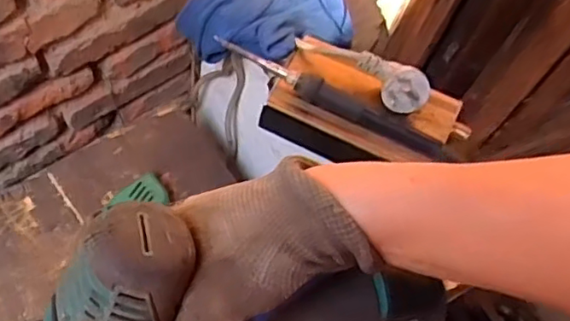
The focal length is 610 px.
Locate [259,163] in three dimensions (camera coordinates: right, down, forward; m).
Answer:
(-0.031, 0.004, 0.678)

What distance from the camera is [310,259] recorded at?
265mm

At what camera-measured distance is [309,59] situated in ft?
1.78

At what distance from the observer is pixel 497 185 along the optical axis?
0.841 ft

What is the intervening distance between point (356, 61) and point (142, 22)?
0.42 metres

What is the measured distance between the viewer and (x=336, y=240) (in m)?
0.26

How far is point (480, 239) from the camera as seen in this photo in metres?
0.26

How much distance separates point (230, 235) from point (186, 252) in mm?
23

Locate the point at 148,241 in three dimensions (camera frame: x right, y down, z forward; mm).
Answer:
(-57, 33, 243)

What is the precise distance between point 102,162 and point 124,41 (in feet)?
0.86

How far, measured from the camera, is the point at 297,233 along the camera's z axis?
260mm

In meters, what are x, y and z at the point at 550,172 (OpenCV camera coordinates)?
(0.098, 0.006, 0.254)

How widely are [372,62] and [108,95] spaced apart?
51.1 centimetres

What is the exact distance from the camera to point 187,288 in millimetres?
260

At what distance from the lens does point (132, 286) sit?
0.23m

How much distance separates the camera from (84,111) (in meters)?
0.90
